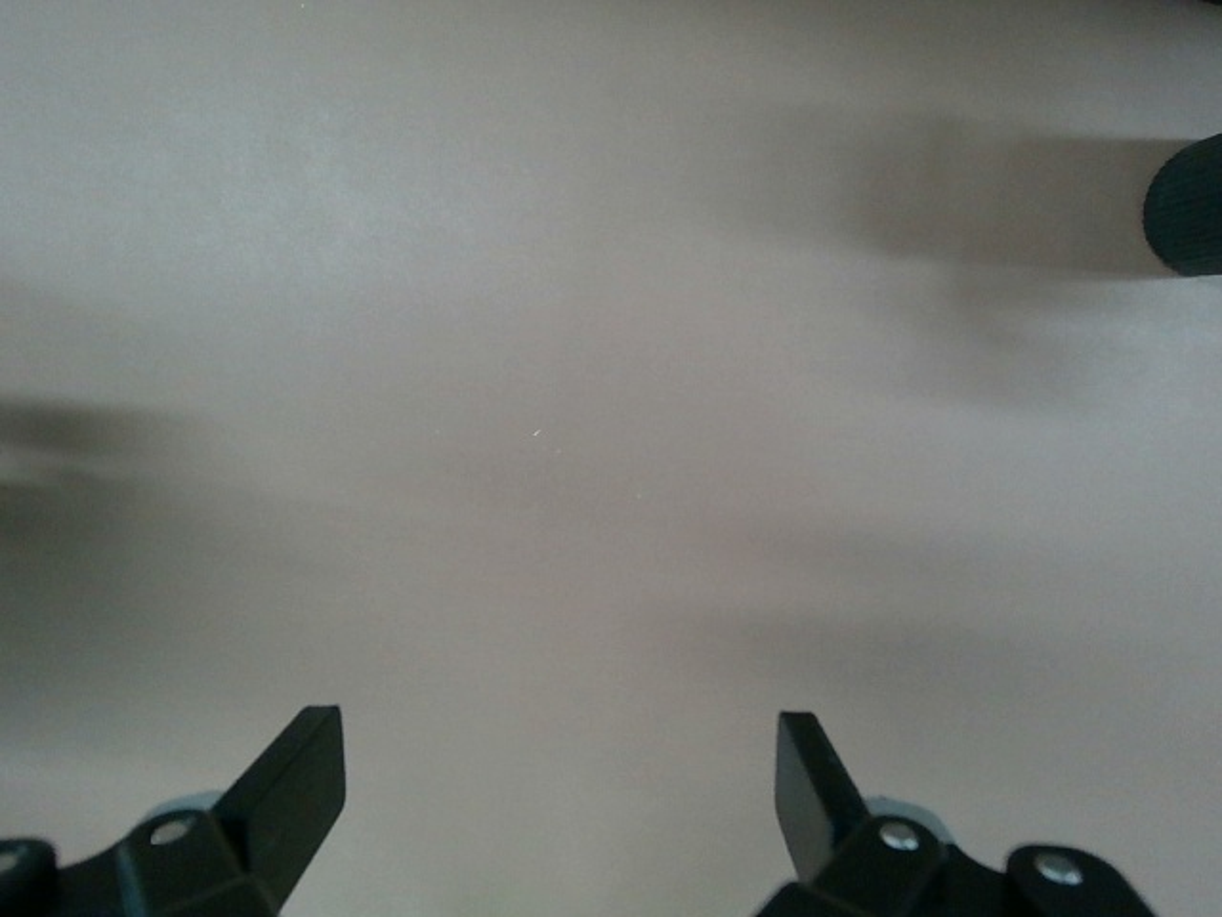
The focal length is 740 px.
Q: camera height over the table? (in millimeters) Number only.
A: 559
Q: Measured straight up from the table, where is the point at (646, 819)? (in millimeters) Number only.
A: 0
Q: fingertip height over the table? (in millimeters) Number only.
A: 408
